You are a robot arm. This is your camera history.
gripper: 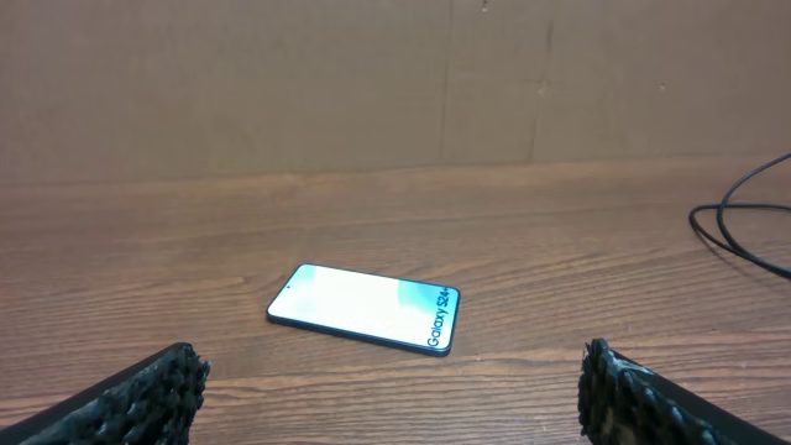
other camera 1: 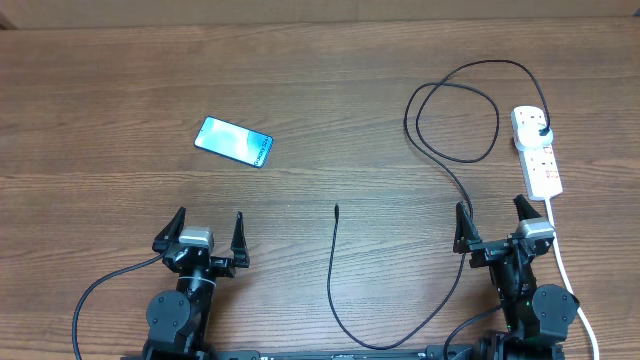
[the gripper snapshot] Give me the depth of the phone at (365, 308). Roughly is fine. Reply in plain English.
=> In camera coordinates, the phone at (365, 308) has a depth of 14 in.
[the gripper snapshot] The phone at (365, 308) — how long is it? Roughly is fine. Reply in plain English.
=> The length of the phone at (365, 308) is about 6 in.
